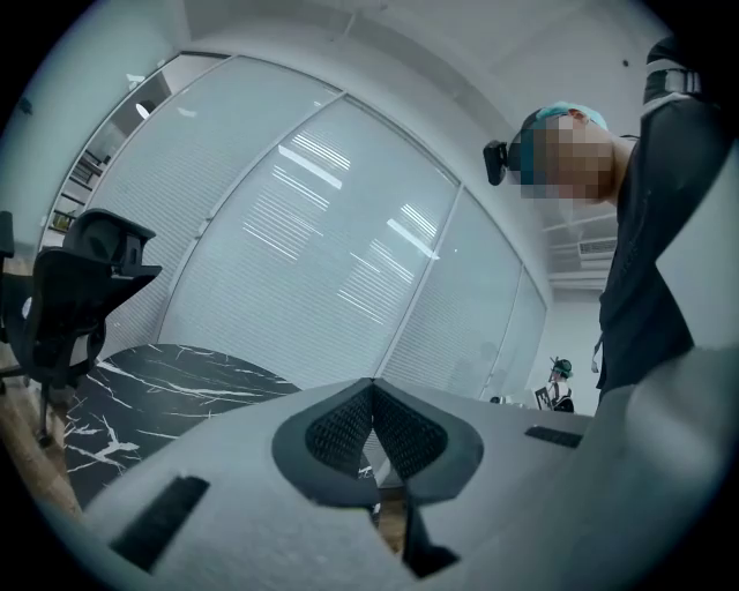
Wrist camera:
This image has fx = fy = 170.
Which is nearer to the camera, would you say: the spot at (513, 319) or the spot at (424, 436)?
spot at (424, 436)

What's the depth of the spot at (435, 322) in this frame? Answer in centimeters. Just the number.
101.8

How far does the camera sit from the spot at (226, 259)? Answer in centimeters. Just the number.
64.4

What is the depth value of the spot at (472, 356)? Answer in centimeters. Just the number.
114.9

